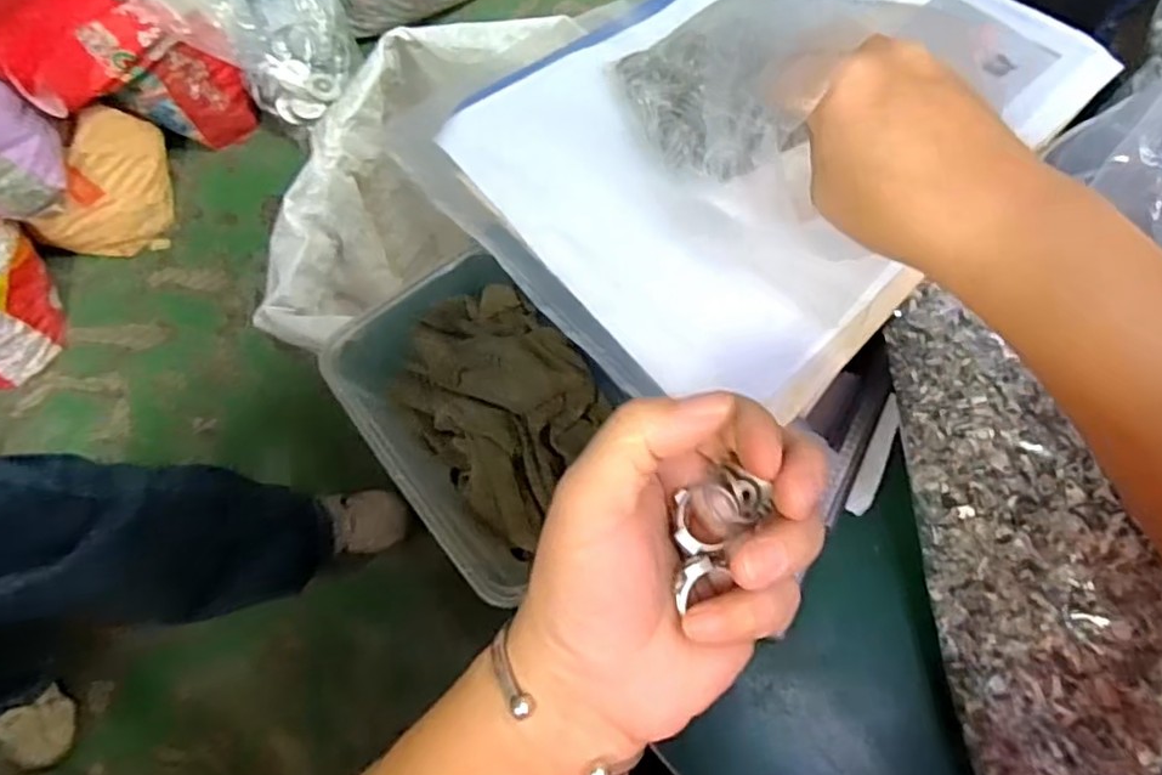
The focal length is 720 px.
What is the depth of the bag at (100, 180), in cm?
120.9
